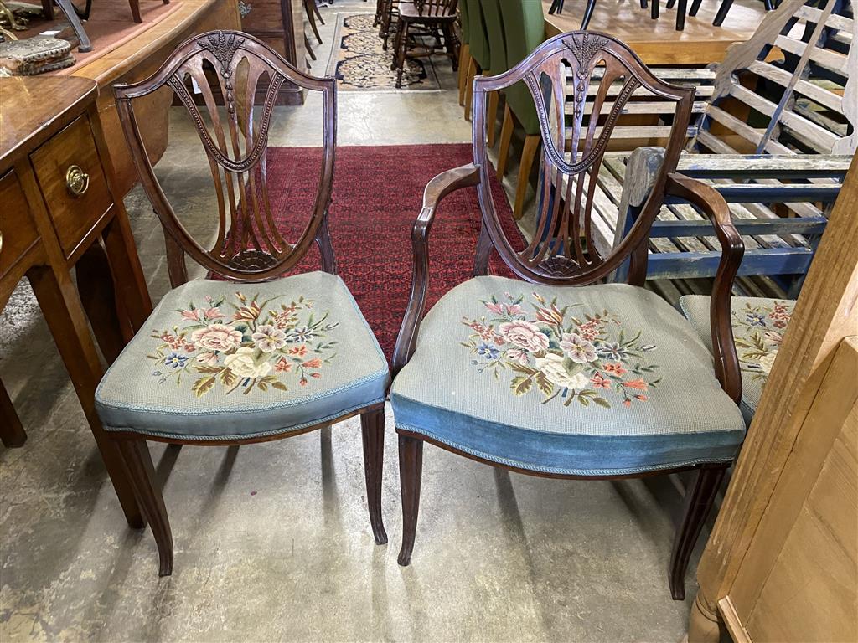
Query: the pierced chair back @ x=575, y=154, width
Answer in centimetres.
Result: ~49.6 cm
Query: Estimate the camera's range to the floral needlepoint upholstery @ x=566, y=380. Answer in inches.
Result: ~51.6 in
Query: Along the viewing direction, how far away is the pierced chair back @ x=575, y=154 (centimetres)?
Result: ~155.5 cm
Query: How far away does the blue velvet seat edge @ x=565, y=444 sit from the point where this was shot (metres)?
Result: ~1.242 m
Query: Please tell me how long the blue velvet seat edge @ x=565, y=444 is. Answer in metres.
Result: ~0.527 m
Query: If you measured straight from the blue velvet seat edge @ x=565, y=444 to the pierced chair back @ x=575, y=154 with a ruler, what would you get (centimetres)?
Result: ~60.7 cm
